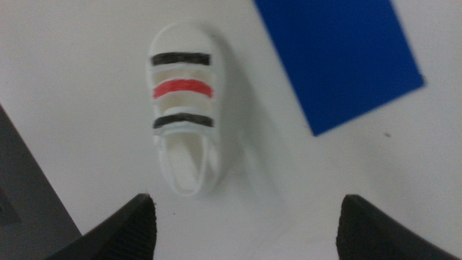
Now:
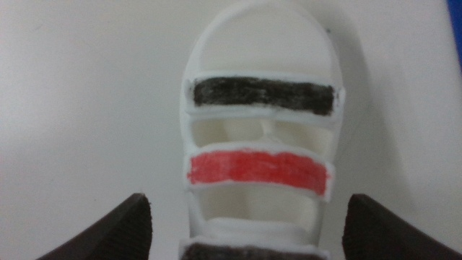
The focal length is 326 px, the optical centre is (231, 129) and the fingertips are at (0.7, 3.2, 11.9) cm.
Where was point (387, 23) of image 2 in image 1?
[239, 32]
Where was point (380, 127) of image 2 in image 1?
[246, 81]
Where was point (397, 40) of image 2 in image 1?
[245, 38]
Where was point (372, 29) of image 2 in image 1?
[233, 35]
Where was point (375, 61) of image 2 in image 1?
[237, 49]
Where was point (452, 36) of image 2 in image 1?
[269, 35]
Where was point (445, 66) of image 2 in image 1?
[268, 48]
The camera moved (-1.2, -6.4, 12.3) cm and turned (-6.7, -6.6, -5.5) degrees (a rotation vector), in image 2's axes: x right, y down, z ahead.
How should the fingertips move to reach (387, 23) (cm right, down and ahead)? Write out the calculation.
Match in image 1: (239, 32)
Lens distortion: small
With the camera's turn undone = (239, 32) rotated by (6.7, 6.6, 5.5) degrees = (290, -9)
Disparity in x = 290 - 387 = -97 px
Pixels from centre = 290 - 231 = 59 px
Depth = (focal length * move right - pixels from centre * move ahead) / disparity = (326 * (-1.2) - 59 * 12.3) / (-97) = (-391.2 - 725.7) / (-97) = -1116.9 / (-97) = 11.5 cm
Right of the camera = (x - centre x) * depth / focal length = (387 - 231) * 11.5 / 326 = 5.5 cm
Down from the camera = (y - centre y) * depth / focal length = (23 - 129) * 11.5 / 326 = -3.7 cm
From the fingertips = (right, down, depth) - fingertips = (5.5, -3.7, 11.5) - (0.7, 3.2, 11.9) = (4.8, -6.9, -0.4) cm
Between the fingers? no
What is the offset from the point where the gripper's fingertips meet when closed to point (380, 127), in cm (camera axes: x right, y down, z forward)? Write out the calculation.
Match in image 1: (246, 81)
Lens distortion: small
With the camera's turn undone = (246, 81) rotated by (6.7, 6.6, 5.5) degrees = (291, 44)
Disparity in x = 291 - 380 = -89 px
Pixels from centre = 291 - 231 = 60 px
Depth = (focal length * move right - pixels from centre * move ahead) / disparity = (326 * (-1.2) - 60 * 12.3) / (-89) = (-391.2 - 738) / (-89) = -1129.2 / (-89) = 12.7 cm
Right of the camera = (x - centre x) * depth / focal length = (380 - 231) * 12.7 / 326 = 5.8 cm
Down from the camera = (y - centre y) * depth / focal length = (127 - 129) * 12.7 / 326 = -0.1 cm
From the fingertips = (right, down, depth) - fingertips = (5.8, -0.1, 12.7) - (0.7, 3.2, 11.9) = (5.1, -3.3, 0.8) cm
Between the fingers? no
